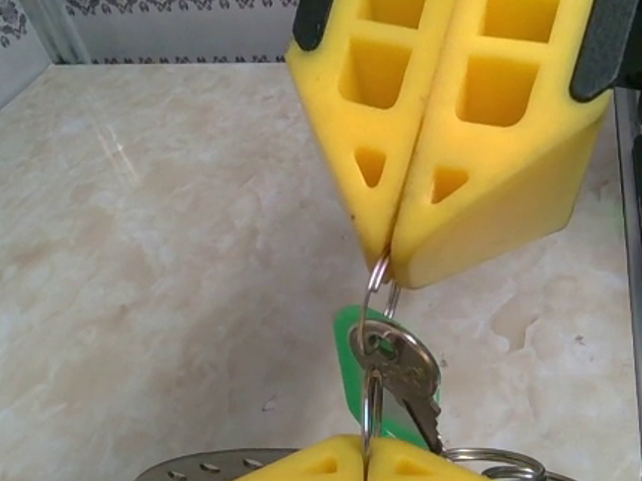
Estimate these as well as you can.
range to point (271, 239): 0.482 meters
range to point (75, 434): 0.381 meters
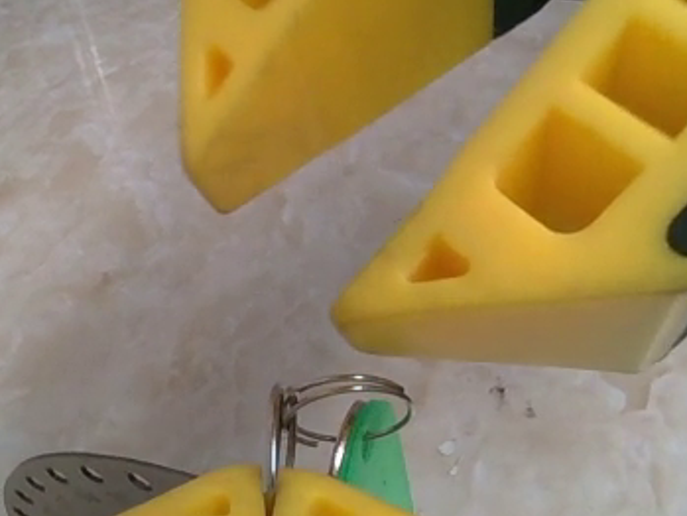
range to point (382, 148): 0.516 meters
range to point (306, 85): 0.102 meters
